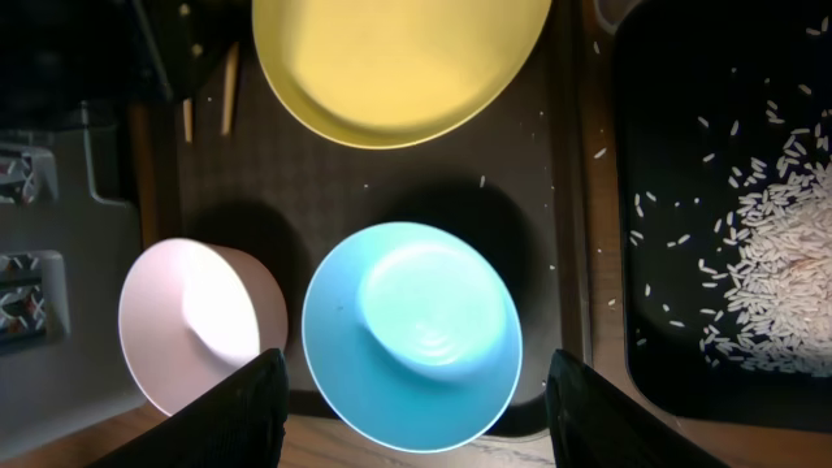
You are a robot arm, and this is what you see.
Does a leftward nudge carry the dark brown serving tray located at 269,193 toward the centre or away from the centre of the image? away from the centre
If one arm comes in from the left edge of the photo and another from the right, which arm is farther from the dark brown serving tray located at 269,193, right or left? right
